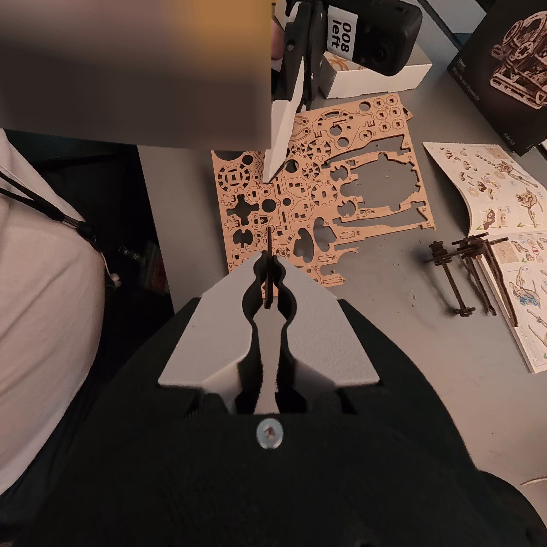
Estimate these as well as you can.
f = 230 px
Along the viewing direction, how far away is pixel 222,258 (inches)?
8 in.
Please estimate how far pixel 474,102 lies from pixel 222,258. Measure in inches.
19 in.
Which is more close to camera, pixel 283,102 or pixel 433,15?
Pixel 283,102.
